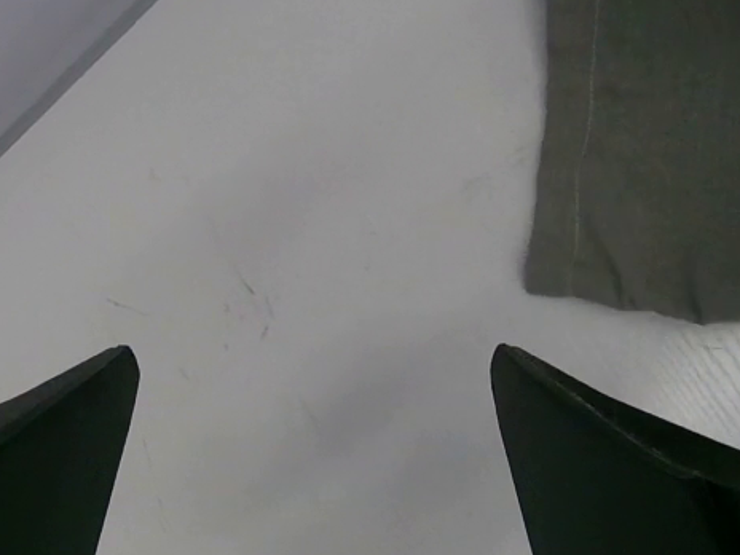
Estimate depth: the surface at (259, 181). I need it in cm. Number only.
39.4
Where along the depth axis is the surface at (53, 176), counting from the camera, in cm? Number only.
46.4
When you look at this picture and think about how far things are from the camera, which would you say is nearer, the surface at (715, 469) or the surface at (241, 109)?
surface at (715, 469)
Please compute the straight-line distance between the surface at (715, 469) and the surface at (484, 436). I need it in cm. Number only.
25.1
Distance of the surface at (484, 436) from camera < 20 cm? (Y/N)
N
